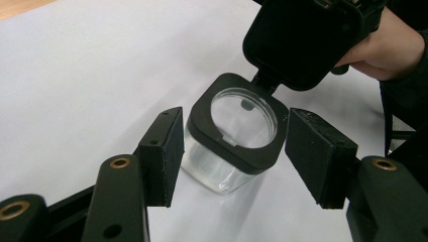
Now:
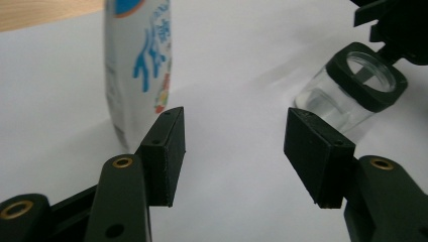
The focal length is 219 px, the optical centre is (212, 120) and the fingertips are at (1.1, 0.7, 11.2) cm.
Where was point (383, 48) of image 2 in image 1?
[258, 75]
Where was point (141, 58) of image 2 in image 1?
out of view
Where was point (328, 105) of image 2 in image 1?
[208, 165]
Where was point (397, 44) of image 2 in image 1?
[271, 68]
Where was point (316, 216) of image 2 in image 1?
out of view
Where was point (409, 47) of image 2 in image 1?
[284, 71]
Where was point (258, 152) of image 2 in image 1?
out of view
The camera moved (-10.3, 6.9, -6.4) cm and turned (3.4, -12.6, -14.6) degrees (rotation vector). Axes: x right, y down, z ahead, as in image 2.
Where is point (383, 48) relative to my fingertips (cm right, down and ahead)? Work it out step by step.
Same point in image 1: (258, 75)
Lens distortion: small
Without the rotation = (258, 75) rotated by (-3.4, 12.6, 14.6) degrees = (320, 106)
Shift in x = 320 - 383 = -63 px
Pixels from centre = 320 - 212 = 108 px
Depth = (focal length · move right - pixels from centre · move ahead) / shift = (219 · (-10.3) - 108 · (-6.4)) / (-63) = (-2255.7 - (-691.2)) / (-63) = -1564.5 / (-63) = 24.8 cm
Right of the camera ≈ 19.5 cm
Down from the camera ≈ -8.3 cm
From the fingertips = (right, down, depth) - fingertips = (19.5, -8.3, 24.8) - (1.1, 0.7, 11.2) = (18.4, -9.0, 13.6) cm
Between the fingers? no
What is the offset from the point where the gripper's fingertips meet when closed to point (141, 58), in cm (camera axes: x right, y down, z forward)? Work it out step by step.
Same point in image 1: out of view, so can't triangulate
Estimated depth ≈ 12.8 cm
Right of the camera = (x - centre x) · depth / focal length = (141 - 212) · 12.8 / 219 = -4.1 cm
Down from the camera = (y - centre y) · depth / focal length = (58 - 120) · 12.8 / 219 = -3.6 cm
From the fingertips = (right, down, depth) - fingertips = (-4.1, -3.6, 12.8) - (1.1, 0.7, 11.2) = (-5.2, -4.3, 1.6) cm
Between the fingers? no
